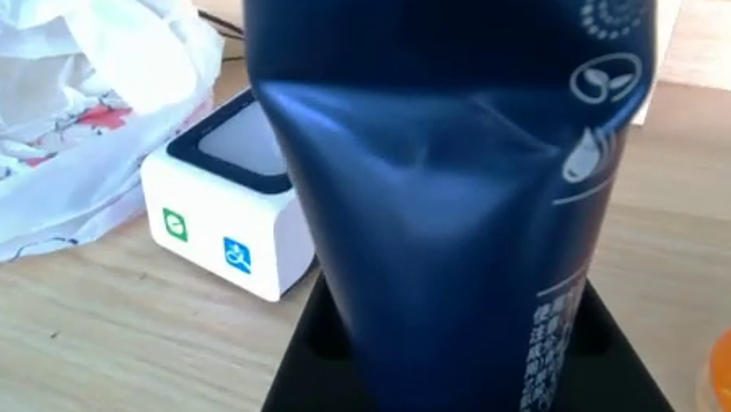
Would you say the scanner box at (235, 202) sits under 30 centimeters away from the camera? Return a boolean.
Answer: true
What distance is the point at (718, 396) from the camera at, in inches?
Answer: approximately 7.8 inches
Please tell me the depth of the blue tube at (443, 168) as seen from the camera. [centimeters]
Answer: approximately 4.9 centimeters
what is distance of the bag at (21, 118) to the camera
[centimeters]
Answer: approximately 46.4 centimeters
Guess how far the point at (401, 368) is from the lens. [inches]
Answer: approximately 2.5 inches
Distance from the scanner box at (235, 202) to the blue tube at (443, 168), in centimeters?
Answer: approximately 22.0 centimeters
